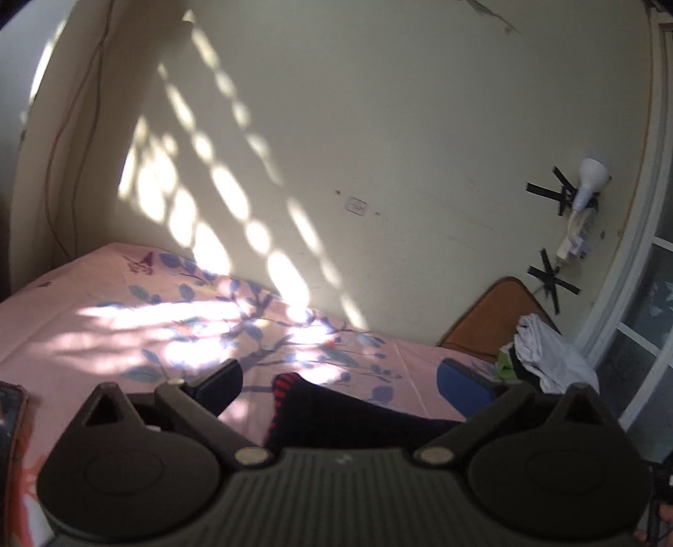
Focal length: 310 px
Operator: Estimate depth: pixel 425,36.
A. 16.7in
B. 35.4in
C. 7.9in
Robot: A
Operator: Is the distance from the camera to pixel 281,115 greater than the distance to pixel 469,444?
A. Yes
B. No
Robot: A
Operator: Find the distance between pixel 541,194 and the camera.
A. 93.1in
B. 22.6in
C. 188.7in
D. 45.9in
Robot: B
